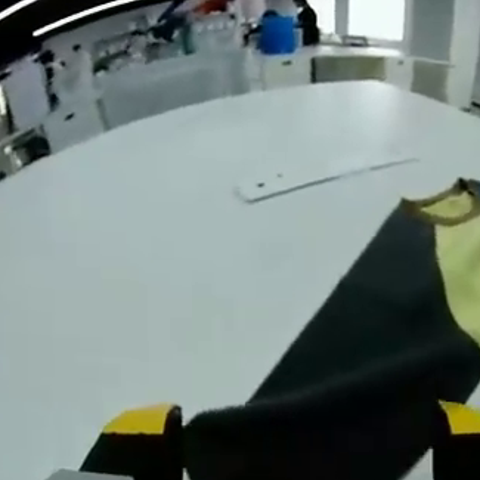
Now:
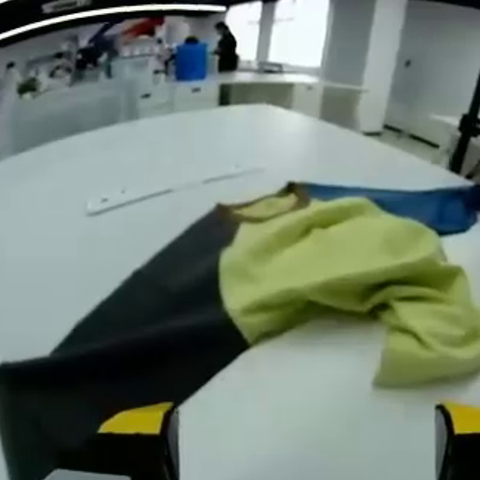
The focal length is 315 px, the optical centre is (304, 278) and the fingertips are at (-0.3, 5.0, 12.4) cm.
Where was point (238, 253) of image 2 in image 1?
[455, 264]
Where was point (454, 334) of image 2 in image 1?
out of view
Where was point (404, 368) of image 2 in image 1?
out of view
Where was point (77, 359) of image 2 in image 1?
[312, 406]
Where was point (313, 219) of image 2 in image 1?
out of view
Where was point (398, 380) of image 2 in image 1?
out of view
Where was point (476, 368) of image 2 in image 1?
out of view
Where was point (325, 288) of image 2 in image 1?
out of view
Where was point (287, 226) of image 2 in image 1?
out of view
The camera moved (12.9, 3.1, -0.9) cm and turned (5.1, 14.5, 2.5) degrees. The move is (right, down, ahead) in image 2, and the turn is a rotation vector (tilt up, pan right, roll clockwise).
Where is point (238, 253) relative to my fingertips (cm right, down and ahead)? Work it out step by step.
Same point in image 1: (455, 264)
Lens distortion: too large to triangulate
Depth ~ 29.3 cm
Right of the camera ~ -6.3 cm
Down from the camera ~ -2.3 cm
From the fingertips = (right, down, depth) - fingertips = (-6.3, -2.3, 29.3) - (-0.3, 5.0, 12.4) = (-6.0, -7.3, 16.9) cm
Between the fingers? no
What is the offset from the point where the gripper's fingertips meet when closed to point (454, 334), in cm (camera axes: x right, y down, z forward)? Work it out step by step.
Same point in image 1: out of view, so can't triangulate
Depth ~ 22.3 cm
Right of the camera ~ 11.6 cm
Down from the camera ~ 4.4 cm
From the fingertips = (right, down, depth) - fingertips = (11.6, 4.4, 22.3) - (-0.3, 5.0, 12.4) = (11.9, -0.6, 9.9) cm
Between the fingers? no
